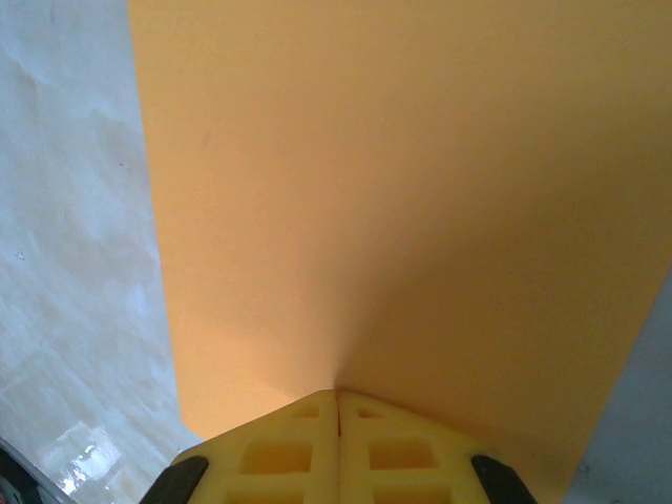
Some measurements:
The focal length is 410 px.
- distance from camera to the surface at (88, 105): 3.9 inches
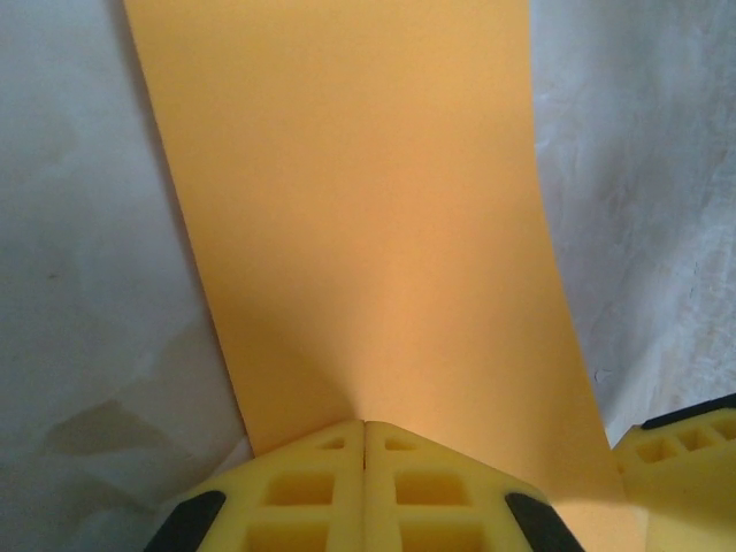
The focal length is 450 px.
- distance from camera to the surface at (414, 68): 3.6 inches
